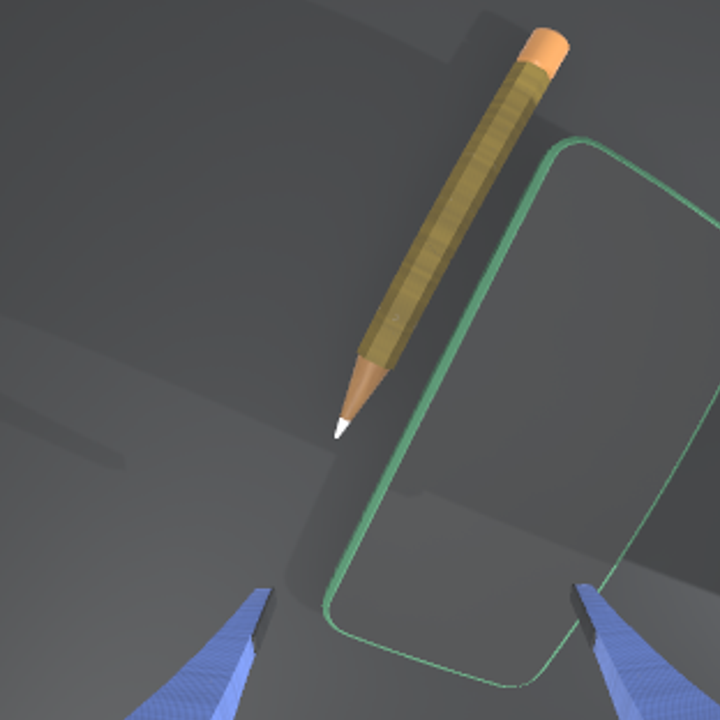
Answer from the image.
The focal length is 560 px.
[request] Depth estimate for the surface at column 416, row 135, please. Answer in centimeters. Answer in JSON.
[reply] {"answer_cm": 13.1}
[request] Quick one: depth of the phone seen at column 548, row 418 in centimeters? Answer in JSON.
[reply] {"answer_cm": 13.2}
[request] How far are the phone seen at column 548, row 418 and the pencil seen at column 453, row 215 from each other in centimeters? Answer in JSON.
[reply] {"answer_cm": 5.4}
[request] Checking: how far is the pencil seen at column 453, row 215 from my camera right now in centimeters? Answer in JSON.
[reply] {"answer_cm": 12.5}
